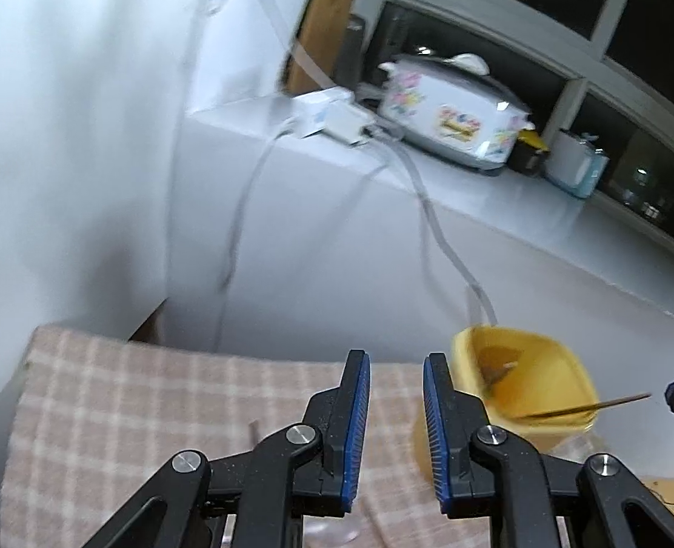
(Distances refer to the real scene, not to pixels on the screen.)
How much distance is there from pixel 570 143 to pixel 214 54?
863 mm

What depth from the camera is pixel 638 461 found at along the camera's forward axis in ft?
1.880

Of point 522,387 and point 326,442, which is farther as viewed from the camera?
point 522,387

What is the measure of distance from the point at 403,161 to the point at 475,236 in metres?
0.164

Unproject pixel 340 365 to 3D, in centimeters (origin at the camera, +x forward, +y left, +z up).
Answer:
(42.0, -0.2, -10.5)

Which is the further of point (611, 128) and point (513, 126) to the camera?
point (611, 128)

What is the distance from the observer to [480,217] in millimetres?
418

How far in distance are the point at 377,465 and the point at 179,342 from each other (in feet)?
1.553

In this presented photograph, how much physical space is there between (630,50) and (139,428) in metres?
1.433

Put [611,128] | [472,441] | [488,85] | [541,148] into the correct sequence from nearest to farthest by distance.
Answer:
1. [472,441]
2. [488,85]
3. [541,148]
4. [611,128]

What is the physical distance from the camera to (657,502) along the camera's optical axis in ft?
0.128

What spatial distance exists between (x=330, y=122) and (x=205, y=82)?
0.185 m

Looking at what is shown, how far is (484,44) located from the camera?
0.901 m

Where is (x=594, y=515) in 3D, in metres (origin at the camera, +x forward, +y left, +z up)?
(0.045, -0.044, -0.045)

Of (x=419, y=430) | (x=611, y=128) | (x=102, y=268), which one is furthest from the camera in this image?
(x=611, y=128)

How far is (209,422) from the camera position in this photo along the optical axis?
0.315 meters

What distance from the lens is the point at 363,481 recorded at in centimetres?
30.8

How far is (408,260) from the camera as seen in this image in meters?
0.462

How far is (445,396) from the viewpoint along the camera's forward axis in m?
0.089

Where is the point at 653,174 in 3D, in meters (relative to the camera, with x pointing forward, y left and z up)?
(0.917, -1.082, 0.350)

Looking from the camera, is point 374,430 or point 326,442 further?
point 374,430

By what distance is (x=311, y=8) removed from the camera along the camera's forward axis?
1.895 feet

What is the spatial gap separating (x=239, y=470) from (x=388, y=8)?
3.954ft
